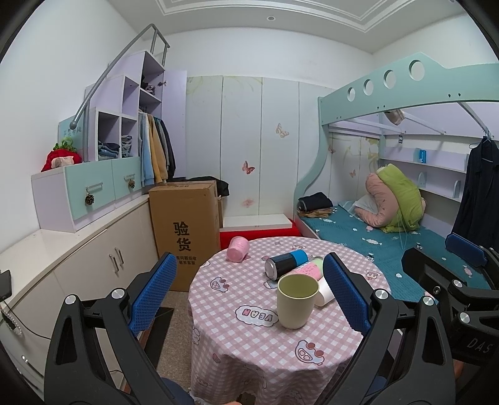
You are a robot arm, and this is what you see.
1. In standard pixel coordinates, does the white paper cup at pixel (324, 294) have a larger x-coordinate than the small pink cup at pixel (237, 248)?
yes
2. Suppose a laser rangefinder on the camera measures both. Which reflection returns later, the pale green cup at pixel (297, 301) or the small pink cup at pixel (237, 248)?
the small pink cup
